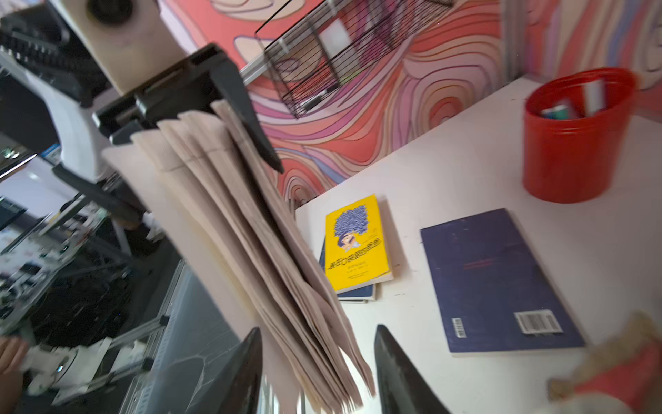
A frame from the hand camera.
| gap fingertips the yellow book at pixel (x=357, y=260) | 0.396 m |
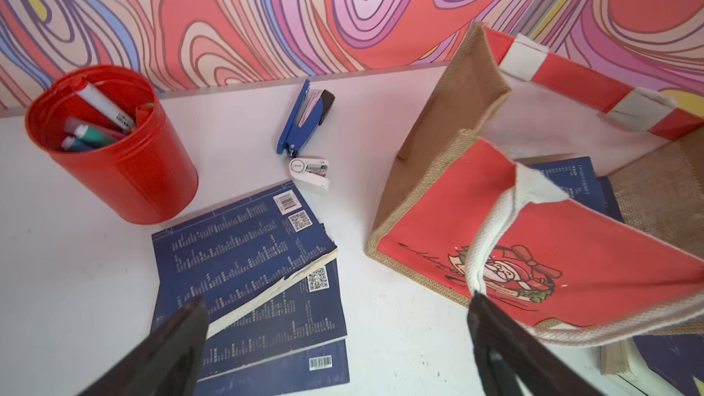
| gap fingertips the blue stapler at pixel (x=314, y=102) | 0.417 m |
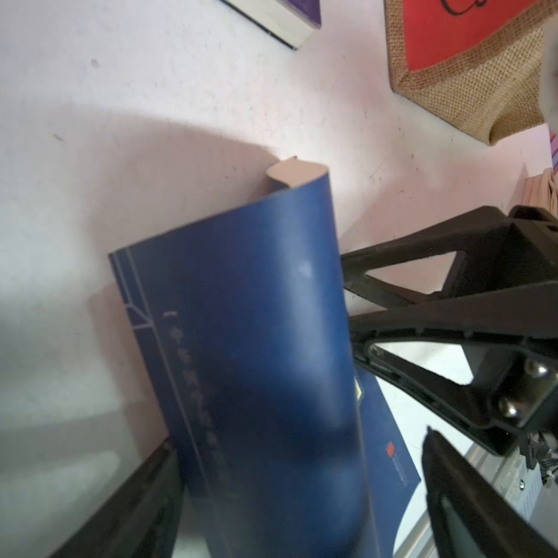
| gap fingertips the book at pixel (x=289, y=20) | 0.149 m |
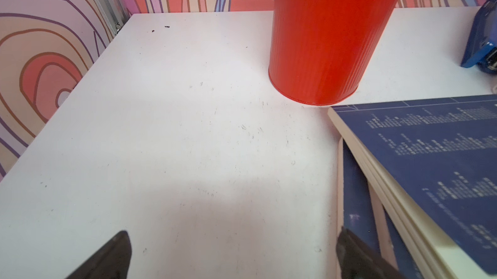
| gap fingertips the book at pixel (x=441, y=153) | 0.155 m |
